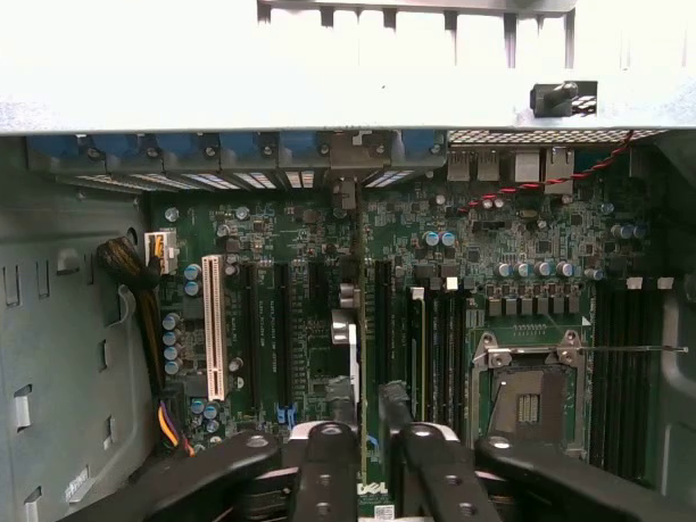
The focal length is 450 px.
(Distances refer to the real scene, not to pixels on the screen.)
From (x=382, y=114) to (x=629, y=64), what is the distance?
0.266 meters

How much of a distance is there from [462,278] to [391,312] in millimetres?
48

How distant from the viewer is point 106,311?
0.217 m

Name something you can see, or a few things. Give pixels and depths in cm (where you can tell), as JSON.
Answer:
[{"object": "gpu", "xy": [365, 291]}, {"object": "green motherboard", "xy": [286, 324], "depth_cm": 27.6}]

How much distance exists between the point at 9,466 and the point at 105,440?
0.071 meters

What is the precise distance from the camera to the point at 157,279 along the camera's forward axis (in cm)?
21.9

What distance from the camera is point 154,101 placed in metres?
0.119

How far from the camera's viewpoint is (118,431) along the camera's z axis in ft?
0.744

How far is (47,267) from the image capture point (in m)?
0.168

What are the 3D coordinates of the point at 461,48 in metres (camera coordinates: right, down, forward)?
(0.073, -0.138, 0.290)

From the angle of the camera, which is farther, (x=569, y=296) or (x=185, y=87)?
(x=569, y=296)

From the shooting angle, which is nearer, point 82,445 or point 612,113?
point 612,113

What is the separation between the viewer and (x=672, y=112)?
0.130m

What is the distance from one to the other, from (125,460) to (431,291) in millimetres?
191

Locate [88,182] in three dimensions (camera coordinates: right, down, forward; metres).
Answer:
(-0.109, -0.033, 0.184)

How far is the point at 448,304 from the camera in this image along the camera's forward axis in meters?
0.279

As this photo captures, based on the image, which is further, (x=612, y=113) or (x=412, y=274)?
(x=412, y=274)

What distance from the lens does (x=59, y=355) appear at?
0.176 metres
